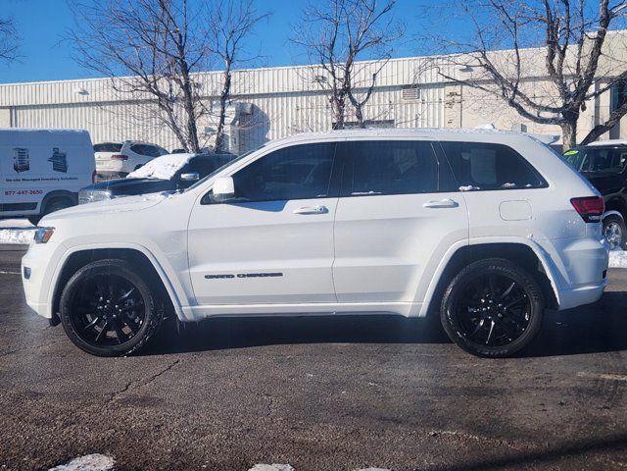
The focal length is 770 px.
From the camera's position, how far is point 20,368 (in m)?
6.19

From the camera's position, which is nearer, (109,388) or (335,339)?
(109,388)

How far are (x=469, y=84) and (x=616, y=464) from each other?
1515 centimetres

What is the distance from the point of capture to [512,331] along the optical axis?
6.20m

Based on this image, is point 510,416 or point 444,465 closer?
point 444,465

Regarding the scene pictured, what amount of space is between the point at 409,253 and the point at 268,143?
1.52 metres

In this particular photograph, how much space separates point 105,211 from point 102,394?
164 cm

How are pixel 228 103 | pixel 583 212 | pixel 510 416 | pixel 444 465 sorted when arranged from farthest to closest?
pixel 228 103, pixel 583 212, pixel 510 416, pixel 444 465

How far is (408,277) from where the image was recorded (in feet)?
20.1

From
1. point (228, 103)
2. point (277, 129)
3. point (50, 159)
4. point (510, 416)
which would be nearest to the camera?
point (510, 416)

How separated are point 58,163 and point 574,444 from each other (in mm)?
15192

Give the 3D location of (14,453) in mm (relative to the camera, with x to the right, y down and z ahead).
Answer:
(-1724, 1256, 4410)

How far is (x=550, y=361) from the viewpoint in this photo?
6.18 m

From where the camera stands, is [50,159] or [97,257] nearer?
[97,257]

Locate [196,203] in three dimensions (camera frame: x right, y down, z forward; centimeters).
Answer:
(-96, -26, 627)

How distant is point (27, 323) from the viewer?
312 inches

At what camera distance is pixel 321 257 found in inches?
242

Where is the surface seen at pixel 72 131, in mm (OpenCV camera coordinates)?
(-5608, -2400, 17781)

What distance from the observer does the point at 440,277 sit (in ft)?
20.1

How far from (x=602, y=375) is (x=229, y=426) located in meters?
2.87

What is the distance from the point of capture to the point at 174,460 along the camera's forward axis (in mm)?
4305

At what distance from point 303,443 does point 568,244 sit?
285 cm

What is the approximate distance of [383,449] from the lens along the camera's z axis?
4.41 metres
